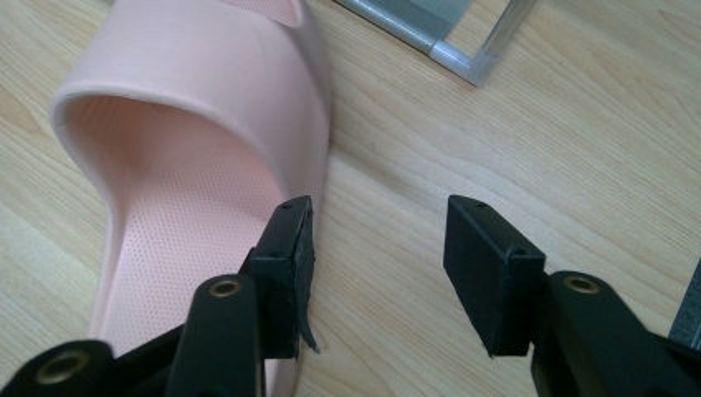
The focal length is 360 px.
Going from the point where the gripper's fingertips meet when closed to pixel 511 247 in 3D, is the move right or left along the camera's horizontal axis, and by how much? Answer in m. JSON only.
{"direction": "right", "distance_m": 0.025}

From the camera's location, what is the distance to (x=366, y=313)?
7.13 inches

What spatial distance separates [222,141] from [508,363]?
0.180 metres

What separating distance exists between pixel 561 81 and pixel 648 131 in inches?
2.29

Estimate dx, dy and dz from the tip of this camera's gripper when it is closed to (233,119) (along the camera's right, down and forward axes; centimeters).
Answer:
(-4.8, -3.3, 1.0)

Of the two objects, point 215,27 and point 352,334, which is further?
point 352,334

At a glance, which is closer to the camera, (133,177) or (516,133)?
(133,177)

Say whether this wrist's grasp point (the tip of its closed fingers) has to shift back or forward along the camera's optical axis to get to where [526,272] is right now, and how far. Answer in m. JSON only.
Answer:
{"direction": "back", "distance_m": 0.040}

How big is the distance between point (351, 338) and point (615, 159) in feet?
0.595

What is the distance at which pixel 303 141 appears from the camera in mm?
159

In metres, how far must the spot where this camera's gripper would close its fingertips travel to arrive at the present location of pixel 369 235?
0.080

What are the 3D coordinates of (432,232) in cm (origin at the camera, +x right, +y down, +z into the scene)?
(4.4, 1.8, 19.3)

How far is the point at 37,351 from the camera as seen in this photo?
0.560ft

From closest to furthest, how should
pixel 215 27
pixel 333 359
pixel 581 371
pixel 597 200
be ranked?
1. pixel 581 371
2. pixel 215 27
3. pixel 333 359
4. pixel 597 200

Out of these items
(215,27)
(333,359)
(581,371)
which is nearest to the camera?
(581,371)

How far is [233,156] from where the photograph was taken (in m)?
0.177

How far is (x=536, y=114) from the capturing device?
0.697ft

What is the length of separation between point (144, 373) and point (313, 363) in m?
0.125

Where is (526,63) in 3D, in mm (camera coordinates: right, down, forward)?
(109, -83, 221)

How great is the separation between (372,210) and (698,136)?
0.200 m

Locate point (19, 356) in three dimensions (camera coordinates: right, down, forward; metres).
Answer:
(-0.157, 0.075, 0.170)

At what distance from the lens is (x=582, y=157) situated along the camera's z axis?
20.7 cm

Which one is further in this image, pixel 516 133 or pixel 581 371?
pixel 516 133

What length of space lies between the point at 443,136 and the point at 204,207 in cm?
13.4

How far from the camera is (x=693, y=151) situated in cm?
21.0

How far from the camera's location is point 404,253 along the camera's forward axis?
18.9cm

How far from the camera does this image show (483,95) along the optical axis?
21.4 cm
